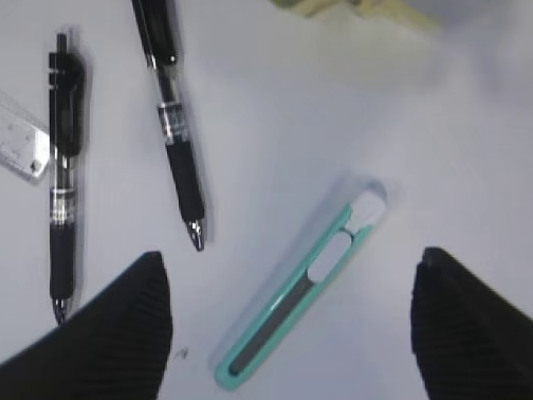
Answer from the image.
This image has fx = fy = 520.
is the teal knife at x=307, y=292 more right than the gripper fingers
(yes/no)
yes
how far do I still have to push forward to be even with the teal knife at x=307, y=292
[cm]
Looks like 10.0 centimetres.
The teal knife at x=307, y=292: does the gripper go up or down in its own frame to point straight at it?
You'd move down.
